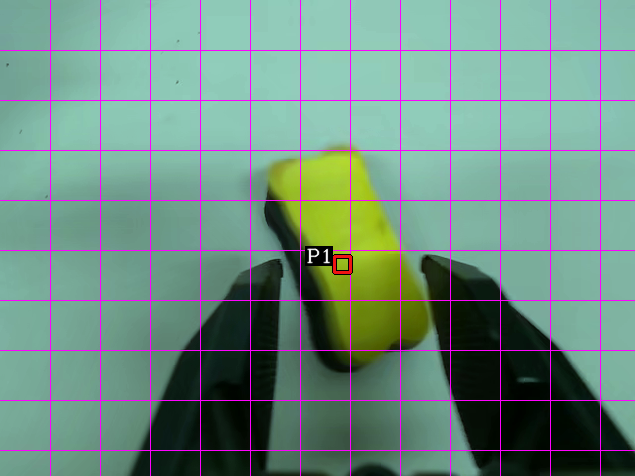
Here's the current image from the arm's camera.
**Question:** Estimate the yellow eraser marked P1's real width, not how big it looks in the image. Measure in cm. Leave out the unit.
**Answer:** 3.4

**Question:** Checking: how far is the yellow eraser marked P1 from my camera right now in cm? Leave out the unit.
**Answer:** 11.3

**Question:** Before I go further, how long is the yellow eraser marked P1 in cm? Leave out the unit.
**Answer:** 6.3

